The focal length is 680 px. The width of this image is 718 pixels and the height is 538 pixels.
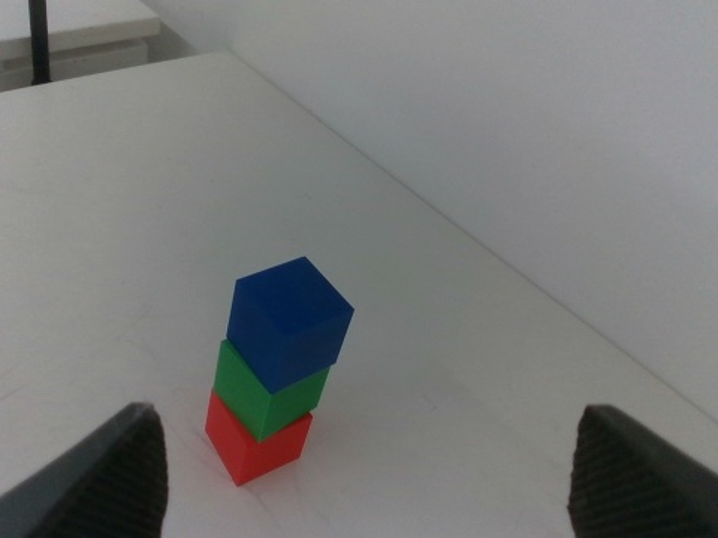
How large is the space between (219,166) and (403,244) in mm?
202

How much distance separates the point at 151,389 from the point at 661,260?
43.6 cm

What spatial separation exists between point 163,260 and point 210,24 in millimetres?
471

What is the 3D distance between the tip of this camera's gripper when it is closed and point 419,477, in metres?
0.399

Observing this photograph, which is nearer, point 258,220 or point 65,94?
point 258,220

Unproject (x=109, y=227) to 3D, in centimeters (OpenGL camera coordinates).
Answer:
(-21.8, 3.6, -58.7)

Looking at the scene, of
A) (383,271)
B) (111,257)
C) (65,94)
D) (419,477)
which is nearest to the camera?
(419,477)

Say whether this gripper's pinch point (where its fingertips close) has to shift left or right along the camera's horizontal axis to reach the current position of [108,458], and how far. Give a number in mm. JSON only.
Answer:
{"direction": "left", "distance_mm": 37}

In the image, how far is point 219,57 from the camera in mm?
848

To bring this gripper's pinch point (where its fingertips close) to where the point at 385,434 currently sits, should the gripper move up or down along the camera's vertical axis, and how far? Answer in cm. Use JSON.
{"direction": "down", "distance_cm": 9.4}

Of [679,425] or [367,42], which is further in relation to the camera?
[367,42]

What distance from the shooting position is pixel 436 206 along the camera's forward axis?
74.5 centimetres

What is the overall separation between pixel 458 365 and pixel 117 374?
0.901 ft

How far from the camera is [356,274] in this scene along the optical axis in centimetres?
62.1

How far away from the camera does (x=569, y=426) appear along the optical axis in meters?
0.564

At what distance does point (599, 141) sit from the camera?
23.46 inches

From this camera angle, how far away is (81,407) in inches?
18.26

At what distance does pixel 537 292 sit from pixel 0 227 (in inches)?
19.37

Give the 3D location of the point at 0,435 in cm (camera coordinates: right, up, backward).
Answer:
(-23.3, -10.9, -43.7)

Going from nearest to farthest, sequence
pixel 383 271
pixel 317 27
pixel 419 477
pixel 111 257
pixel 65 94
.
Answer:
pixel 419 477 → pixel 111 257 → pixel 383 271 → pixel 65 94 → pixel 317 27

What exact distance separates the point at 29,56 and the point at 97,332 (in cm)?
45.9

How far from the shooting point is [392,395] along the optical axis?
540 mm

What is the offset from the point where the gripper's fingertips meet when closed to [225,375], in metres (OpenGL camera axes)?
(-0.087, -0.036, -0.306)

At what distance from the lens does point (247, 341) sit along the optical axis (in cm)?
39.1

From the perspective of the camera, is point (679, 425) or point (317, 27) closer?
point (679, 425)

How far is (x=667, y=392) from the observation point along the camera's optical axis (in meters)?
0.622

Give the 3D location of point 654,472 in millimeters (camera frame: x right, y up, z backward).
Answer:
(40, -28, -94)
